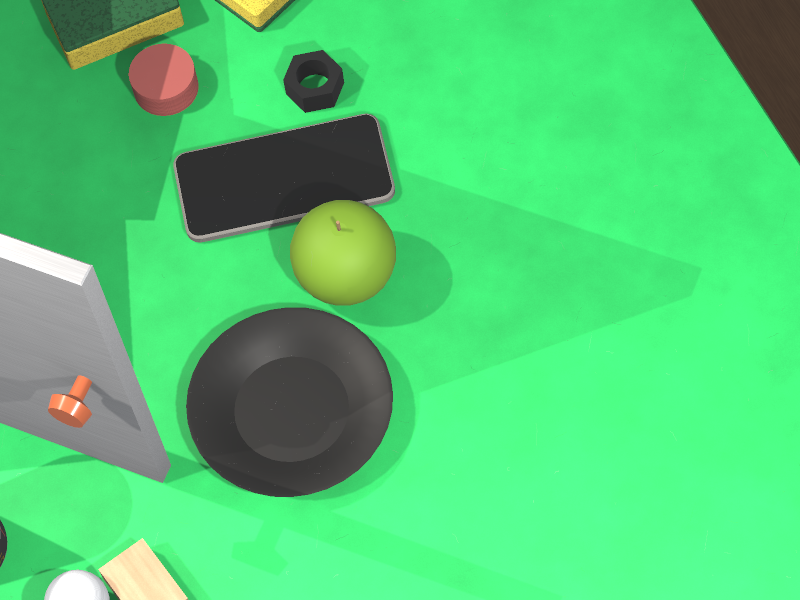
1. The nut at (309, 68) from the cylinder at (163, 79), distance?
0.11 metres
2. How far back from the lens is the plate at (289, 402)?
1.53 metres
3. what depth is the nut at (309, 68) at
1.65 metres
